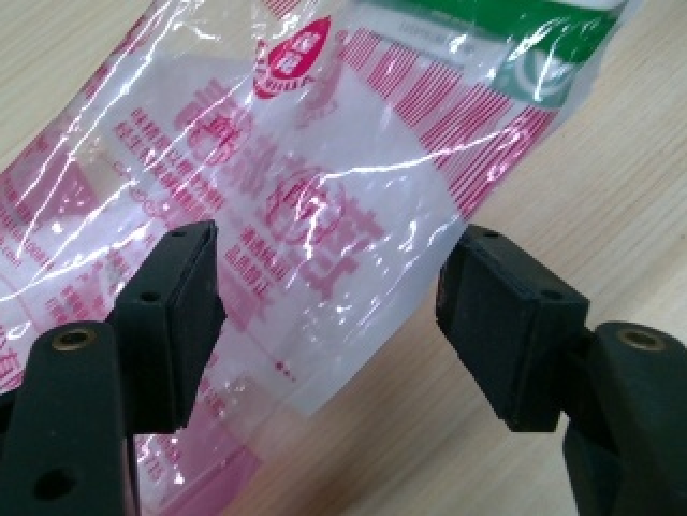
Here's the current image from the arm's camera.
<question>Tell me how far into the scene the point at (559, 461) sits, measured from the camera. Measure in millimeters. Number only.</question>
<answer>121</answer>
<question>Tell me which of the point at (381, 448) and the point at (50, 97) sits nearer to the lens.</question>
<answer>point at (381, 448)</answer>
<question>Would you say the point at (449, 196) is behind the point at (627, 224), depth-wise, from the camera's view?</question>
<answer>No.</answer>
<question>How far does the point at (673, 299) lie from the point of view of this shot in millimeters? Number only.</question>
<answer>134</answer>
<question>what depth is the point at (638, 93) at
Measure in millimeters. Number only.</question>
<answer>164</answer>
